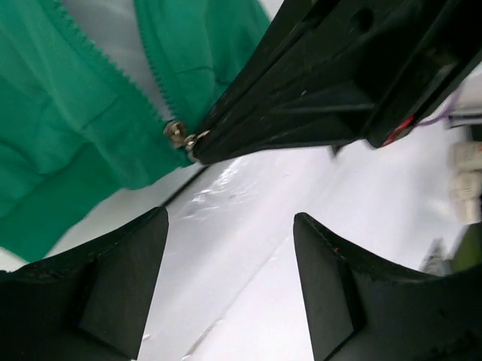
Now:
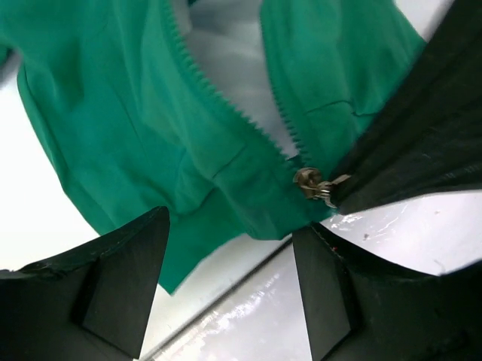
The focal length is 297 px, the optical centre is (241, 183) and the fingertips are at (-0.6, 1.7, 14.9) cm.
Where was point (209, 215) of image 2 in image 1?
[81, 173]
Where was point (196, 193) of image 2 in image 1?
[64, 150]
